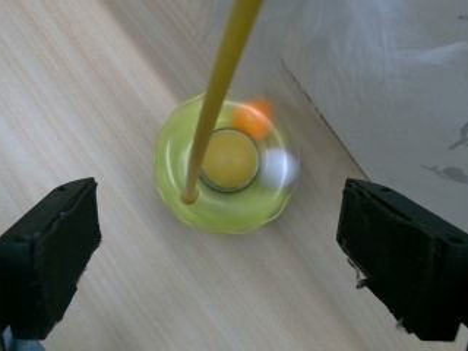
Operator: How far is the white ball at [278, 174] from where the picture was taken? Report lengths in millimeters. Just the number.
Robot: 181
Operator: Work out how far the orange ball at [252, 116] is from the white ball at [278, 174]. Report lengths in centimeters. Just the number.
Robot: 3.7
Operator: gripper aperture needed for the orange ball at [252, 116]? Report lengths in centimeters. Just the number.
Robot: 2.3
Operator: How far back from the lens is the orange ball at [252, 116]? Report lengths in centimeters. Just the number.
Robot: 18.3
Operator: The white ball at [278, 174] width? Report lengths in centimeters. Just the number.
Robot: 2.3
